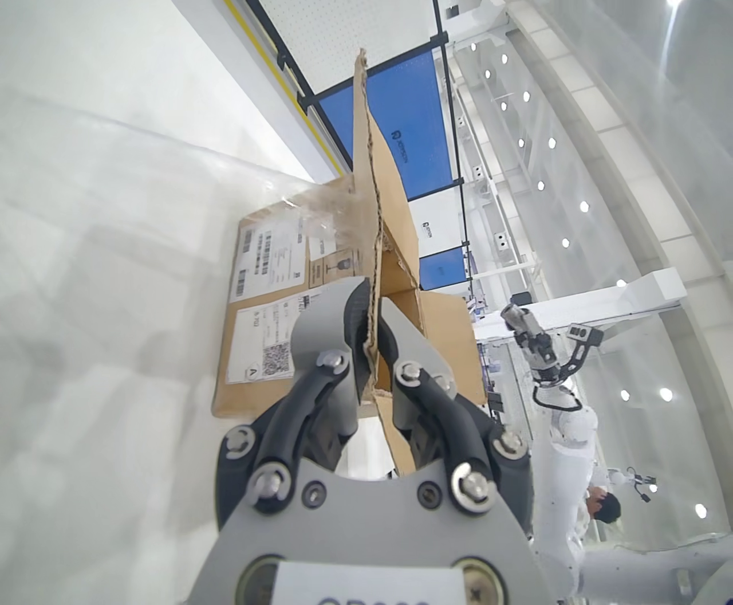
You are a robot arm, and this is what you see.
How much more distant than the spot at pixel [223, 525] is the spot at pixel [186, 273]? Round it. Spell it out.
Eight inches.
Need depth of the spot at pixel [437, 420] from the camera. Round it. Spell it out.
Three inches.
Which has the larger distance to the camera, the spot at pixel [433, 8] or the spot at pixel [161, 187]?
The spot at pixel [433, 8].
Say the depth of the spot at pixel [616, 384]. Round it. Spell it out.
Two hundred thirteen inches.
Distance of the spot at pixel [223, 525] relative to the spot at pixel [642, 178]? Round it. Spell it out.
Two hundred forty-five inches.
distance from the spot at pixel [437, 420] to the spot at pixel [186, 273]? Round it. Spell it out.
Eleven inches.
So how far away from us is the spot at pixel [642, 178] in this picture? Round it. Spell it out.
One hundred sixty inches.
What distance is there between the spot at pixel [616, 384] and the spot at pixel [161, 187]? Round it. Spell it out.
Two hundred ninety-seven inches.
